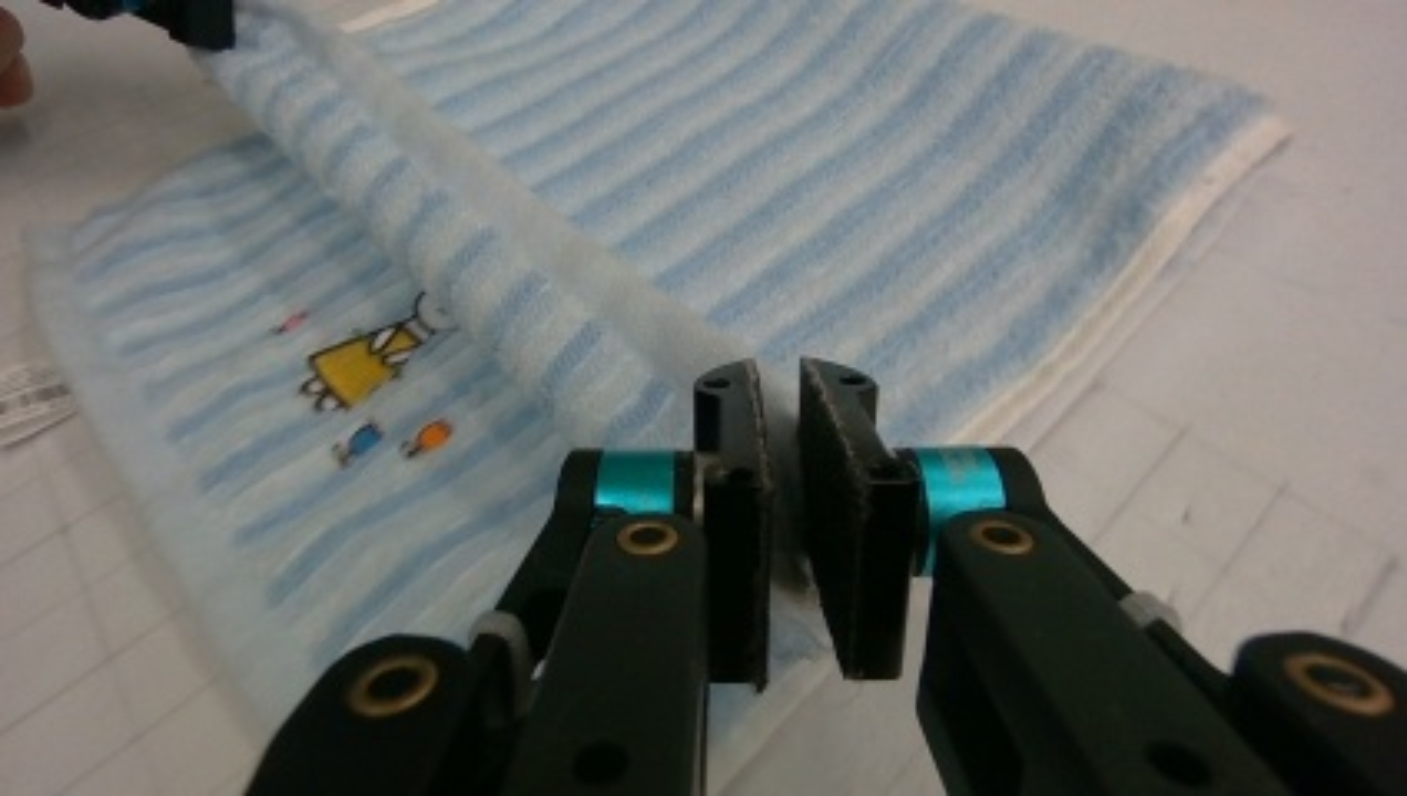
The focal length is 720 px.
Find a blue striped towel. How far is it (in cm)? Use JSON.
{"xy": [671, 187], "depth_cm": 21.3}
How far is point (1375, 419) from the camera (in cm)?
14.8
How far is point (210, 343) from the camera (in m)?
0.189
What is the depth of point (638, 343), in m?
0.141
